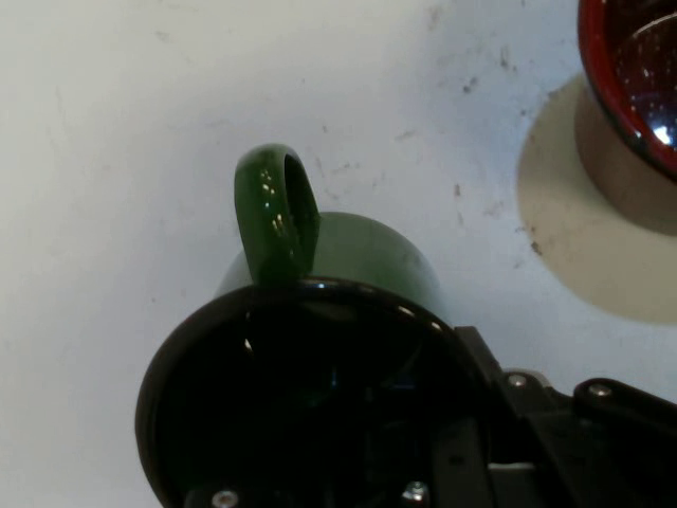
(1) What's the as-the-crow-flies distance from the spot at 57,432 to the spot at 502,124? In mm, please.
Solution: 232 mm
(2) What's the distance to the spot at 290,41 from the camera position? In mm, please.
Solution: 278 mm
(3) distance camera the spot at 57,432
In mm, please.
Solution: 288 mm
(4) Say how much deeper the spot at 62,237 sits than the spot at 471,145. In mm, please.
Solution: 46 mm
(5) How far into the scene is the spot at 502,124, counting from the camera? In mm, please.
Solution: 249 mm
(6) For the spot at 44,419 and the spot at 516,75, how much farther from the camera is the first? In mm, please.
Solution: 40 mm
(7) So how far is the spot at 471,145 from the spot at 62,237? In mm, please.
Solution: 188 mm
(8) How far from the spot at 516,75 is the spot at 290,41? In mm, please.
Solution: 97 mm
